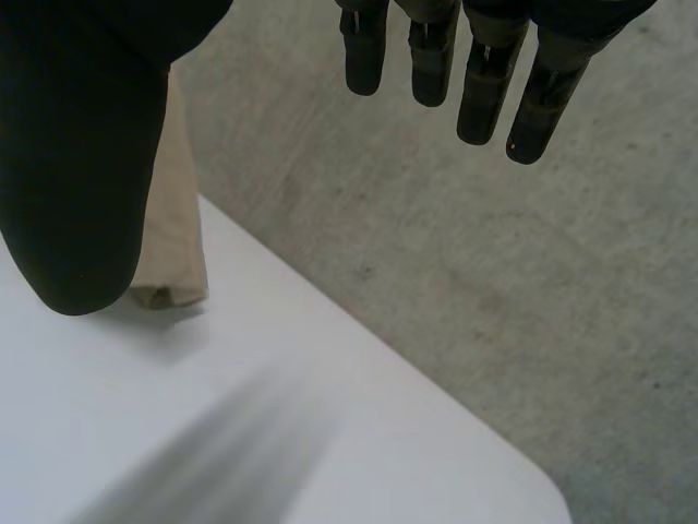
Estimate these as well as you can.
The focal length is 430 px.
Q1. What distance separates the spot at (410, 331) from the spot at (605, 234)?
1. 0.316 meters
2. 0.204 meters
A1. 1.

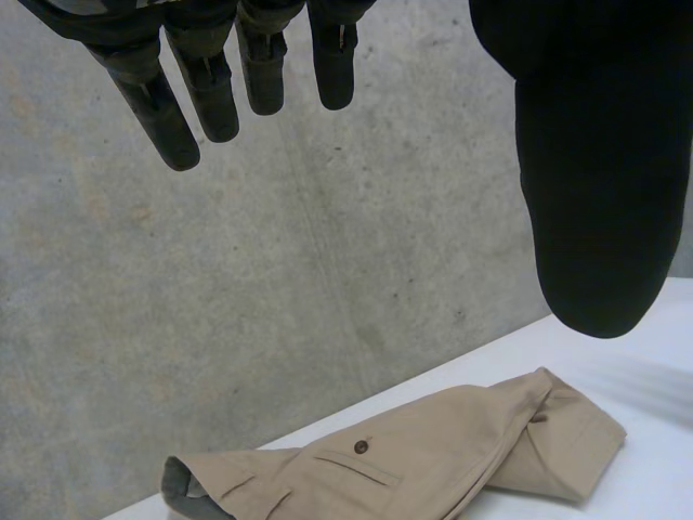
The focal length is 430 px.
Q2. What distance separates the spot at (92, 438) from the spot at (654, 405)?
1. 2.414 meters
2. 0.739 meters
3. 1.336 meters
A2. 2.

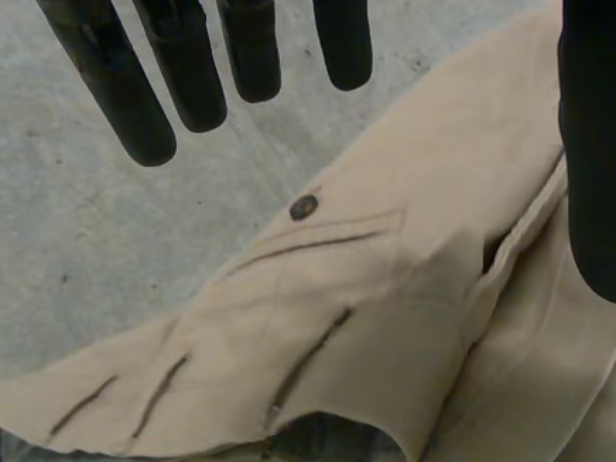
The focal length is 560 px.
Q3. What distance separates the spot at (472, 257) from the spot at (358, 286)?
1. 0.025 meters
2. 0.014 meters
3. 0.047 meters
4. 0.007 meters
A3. 3.

